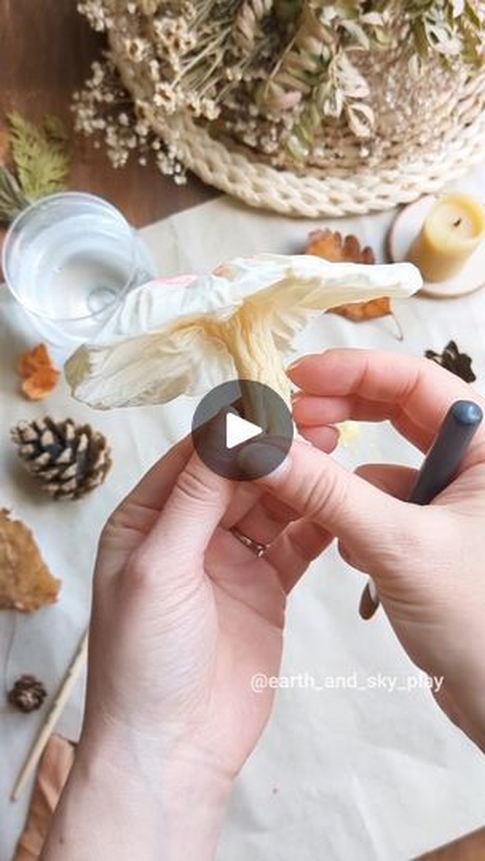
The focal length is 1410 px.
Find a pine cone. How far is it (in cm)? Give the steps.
Position in the image: (63, 456)
Endpoints: (11, 429), (104, 477)
Size in pixels = √((104 - 11)² + (477 - 429)²) = 105 px
True size ≈ 5.1 cm
Depth = focal length × true size / size in pixels = 1410 × 5.1 / 105 = 68.5 cm
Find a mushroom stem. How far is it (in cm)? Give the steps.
Position in the image: (256, 362)
Endpoints: (243, 308), (273, 432)
Size in pixels = √((273 - 243)² + (432 - 308)²) = 128 px
True size ≈ 4.7 cm
Depth = focal length × true size / size in pixels = 1410 × 4.7 / 128 = 51.8 cm
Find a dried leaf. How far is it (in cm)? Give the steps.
Position in the image: (350, 255)
Endpoints: (324, 230), (401, 338)
Size in pixels = √((401 - 324)² + (338 - 230)²) = 133 px
True size ≈ 6.8 cm
Depth = focal length × true size / size in pixels = 1410 × 6.8 / 133 = 72.1 cm
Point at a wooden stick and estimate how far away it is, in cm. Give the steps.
Position in the image: (51, 716)
Endpoints: (13, 799), (88, 629)
Size in pixels = √((88 - 13)² + (799 - 629)²) = 186 px
True size ≈ 8.8 cm
Depth = focal length × true size / size in pixels = 1410 × 8.8 / 186 = 66.7 cm
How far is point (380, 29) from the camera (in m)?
0.628
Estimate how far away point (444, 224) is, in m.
0.713
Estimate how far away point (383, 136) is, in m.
0.721
